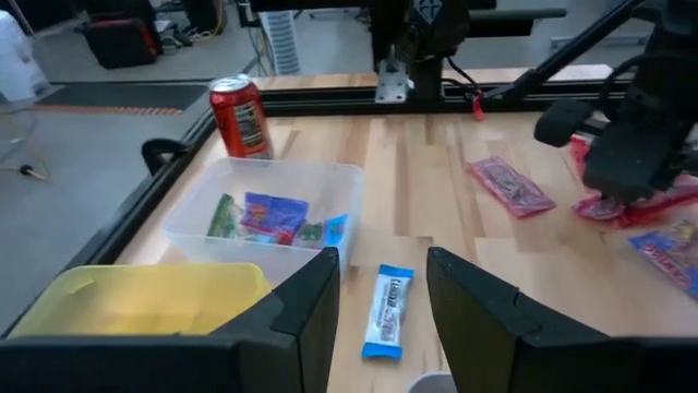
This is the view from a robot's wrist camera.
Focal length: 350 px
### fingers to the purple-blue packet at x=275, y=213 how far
12.0 inches from the fingertips.

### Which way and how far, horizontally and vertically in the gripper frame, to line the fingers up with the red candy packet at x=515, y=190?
The alignment correction needed for the red candy packet at x=515, y=190 in the tool frame is 7.5 inches to the right and 3.2 inches down.

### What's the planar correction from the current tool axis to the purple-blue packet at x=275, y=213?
The gripper should go 3.8 inches to the left and 3.7 inches down.

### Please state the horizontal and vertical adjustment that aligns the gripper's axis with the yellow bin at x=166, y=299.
The alignment correction needed for the yellow bin at x=166, y=299 in the end effector's frame is 7.3 inches to the left and 5.8 inches down.

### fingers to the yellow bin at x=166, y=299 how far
11.8 inches from the fingertips.

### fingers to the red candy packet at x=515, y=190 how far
14.9 inches from the fingertips.

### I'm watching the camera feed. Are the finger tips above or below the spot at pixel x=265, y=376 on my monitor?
In the camera image, the finger tips are above the spot at pixel x=265, y=376.

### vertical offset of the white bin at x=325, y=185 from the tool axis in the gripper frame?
The up/down move of the end effector in its own frame that lines it up with the white bin at x=325, y=185 is 2.8 inches down.

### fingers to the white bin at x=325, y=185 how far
12.2 inches from the fingertips.

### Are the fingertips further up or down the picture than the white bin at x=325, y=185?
The fingertips are further down in the picture.

